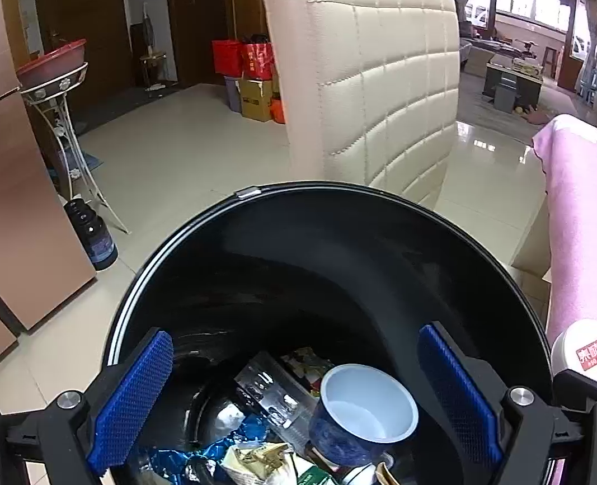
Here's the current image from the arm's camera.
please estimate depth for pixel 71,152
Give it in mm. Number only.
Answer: 1336
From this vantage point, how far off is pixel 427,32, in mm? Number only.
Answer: 386
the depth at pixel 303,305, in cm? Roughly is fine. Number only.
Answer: 28
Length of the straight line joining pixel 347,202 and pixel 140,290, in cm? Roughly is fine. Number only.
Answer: 13
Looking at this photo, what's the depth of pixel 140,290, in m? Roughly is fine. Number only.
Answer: 0.13
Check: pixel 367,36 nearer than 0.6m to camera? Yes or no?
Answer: yes
